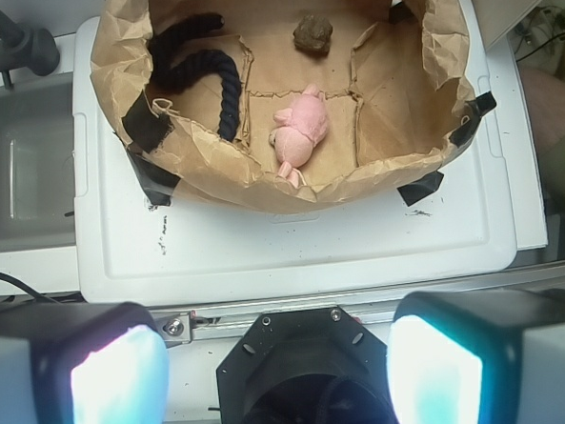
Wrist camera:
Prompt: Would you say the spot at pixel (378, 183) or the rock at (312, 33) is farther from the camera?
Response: The rock at (312, 33)

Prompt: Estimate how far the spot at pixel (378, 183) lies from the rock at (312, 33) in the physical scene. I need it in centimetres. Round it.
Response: 18 cm

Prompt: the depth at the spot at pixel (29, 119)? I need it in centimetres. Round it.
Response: 35 cm

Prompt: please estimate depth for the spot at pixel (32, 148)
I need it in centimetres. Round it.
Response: 35 cm

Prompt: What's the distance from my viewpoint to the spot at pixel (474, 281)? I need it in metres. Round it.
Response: 0.29 m

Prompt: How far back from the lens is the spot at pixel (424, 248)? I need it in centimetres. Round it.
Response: 29 cm

